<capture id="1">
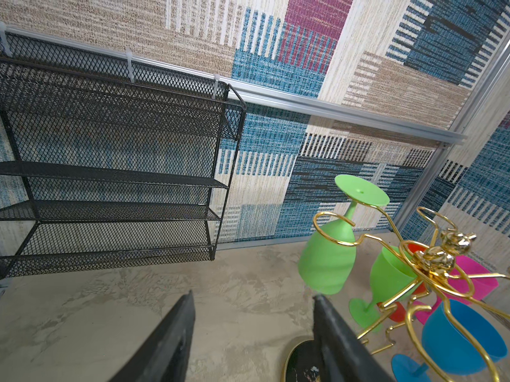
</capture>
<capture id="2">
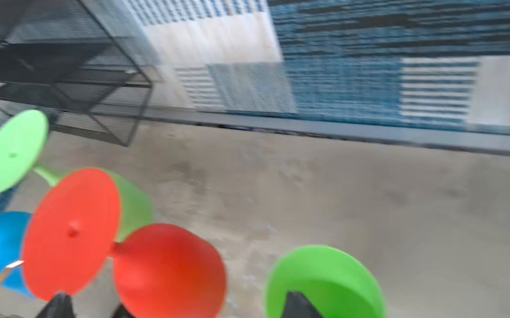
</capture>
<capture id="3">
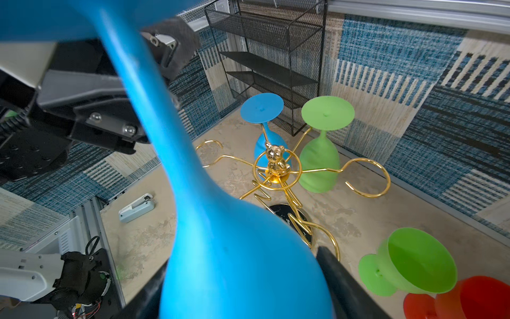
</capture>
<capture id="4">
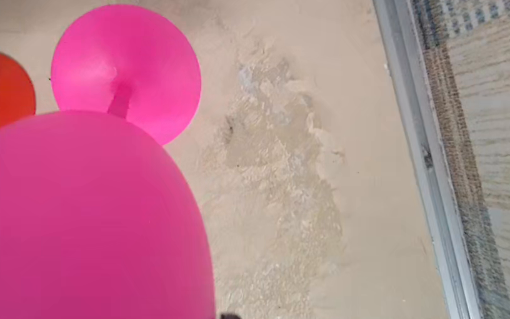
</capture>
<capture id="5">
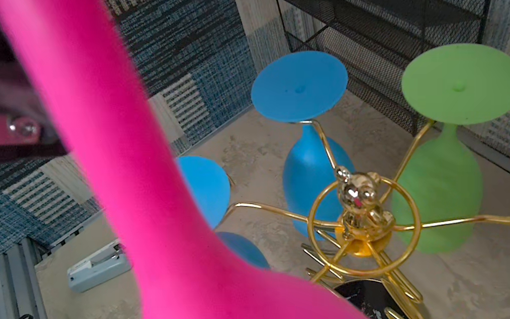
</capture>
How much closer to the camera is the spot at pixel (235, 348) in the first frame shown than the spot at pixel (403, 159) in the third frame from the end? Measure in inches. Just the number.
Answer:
4.2
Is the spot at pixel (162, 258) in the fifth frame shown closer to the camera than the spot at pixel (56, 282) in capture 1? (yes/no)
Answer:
Yes
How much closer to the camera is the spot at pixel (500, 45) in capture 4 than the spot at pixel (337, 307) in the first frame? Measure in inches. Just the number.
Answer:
7.1
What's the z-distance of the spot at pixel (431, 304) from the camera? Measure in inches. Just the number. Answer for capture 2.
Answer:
16.1
